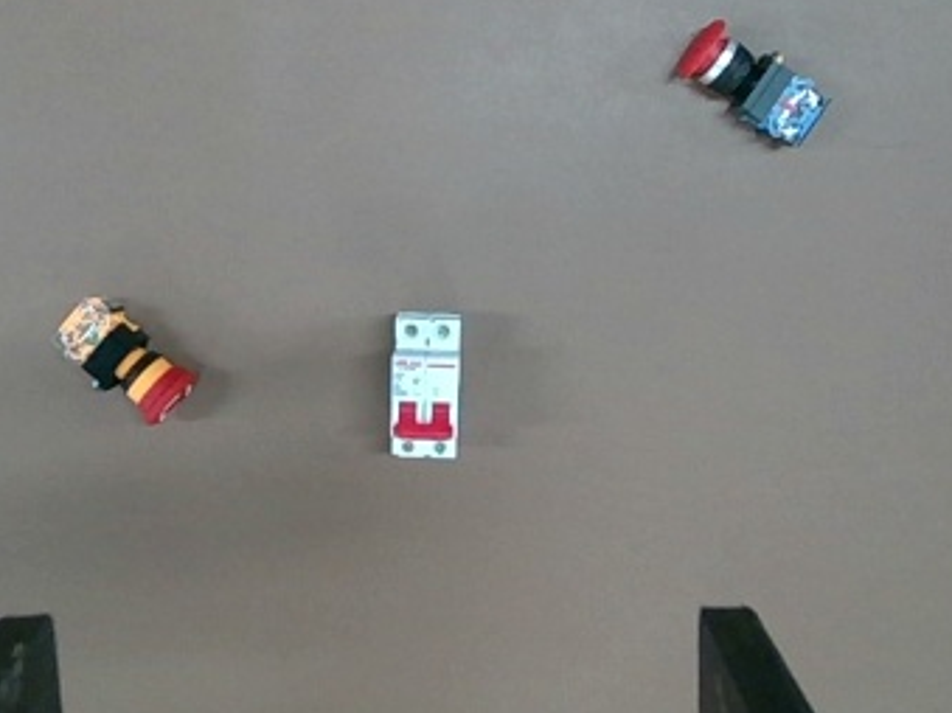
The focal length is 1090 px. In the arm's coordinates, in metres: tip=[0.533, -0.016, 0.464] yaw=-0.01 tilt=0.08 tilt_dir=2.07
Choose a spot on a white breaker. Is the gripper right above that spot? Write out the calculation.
White breaker: at (428, 341)
Spot straight below the gripper: (455, 299)
Error right in the image: about -0.013 m
Error up in the image: about -0.018 m
Image right, in the arm's axes = (cos(yaw), sin(yaw)) = (cos(-0.01), sin(-0.01)) = (1.000, -0.010)
Image up, in the arm's axes = (-sin(yaw), cos(yaw)) = (0.010, 1.000)
Move = error right * image right + error up * image up = -0.013 * (1.000, -0.010) + (-0.018) * (0.010, 1.000) = (-0.013, -0.018) m
Target = tip + move = (0.533, -0.016) + (-0.013, -0.018) = (0.520, -0.034) m
Length of the move = sqrt((-0.013)^2 + (-0.018)^2) = 0.022 m
Lined up (within 0.02 m)? 0.022 >= 0.02, so no
